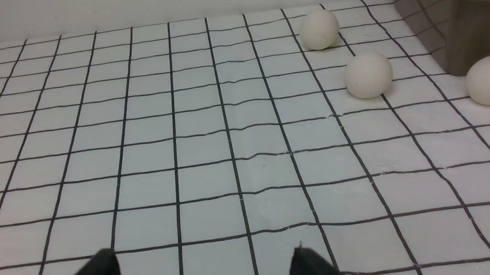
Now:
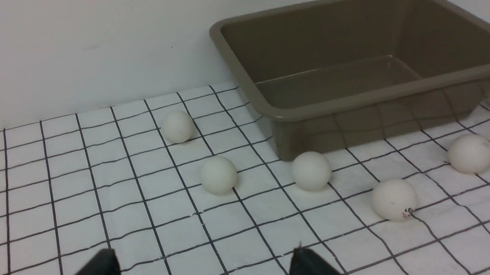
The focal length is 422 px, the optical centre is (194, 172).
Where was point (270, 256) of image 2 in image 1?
[429, 167]
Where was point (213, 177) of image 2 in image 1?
[363, 74]
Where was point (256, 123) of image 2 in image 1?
[416, 36]
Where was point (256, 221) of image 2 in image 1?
[412, 130]
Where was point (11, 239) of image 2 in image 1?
[127, 118]
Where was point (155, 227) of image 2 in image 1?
[282, 124]
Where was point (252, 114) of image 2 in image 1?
[413, 28]
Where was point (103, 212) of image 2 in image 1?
[224, 104]
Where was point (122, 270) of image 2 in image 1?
[239, 159]
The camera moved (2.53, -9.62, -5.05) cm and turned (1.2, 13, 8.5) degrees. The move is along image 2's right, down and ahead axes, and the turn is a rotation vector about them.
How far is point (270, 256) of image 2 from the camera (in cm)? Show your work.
Match in image 1: (429, 167)
Lens distortion: small
Corrected for the turn = (429, 167) rotated by (-1.2, -13, -8.5) degrees = (314, 151)
Disparity in y = 151 - 256 = -105 px
Pixels from centre = 151 - 172 = -21 px
Depth = (focal length × move down - pixels from centre × move ahead) / disparity = (422 × (-9.62) - (-21) × (-5.05)) / (-105) = (-4059.64 - 106.05) / (-105) = -4165.69 / (-105) = 39.7 cm
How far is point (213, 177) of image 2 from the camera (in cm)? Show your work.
Match in image 1: (363, 74)
Lens distortion: small
Corrected for the turn = (363, 74) rotated by (-1.2, -13, -8.5) degrees = (245, 73)
Disparity in y = 73 - 177 = -104 px
Pixels from centre = 73 - 172 = -99 px
Depth = (focal length × move down - pixels from centre × move ahead) / disparity = (422 × (-9.62) - (-99) × (-5.05)) / (-104) = (-4059.64 - 499.95) / (-104) = -4559.59 / (-104) = 43.8 cm
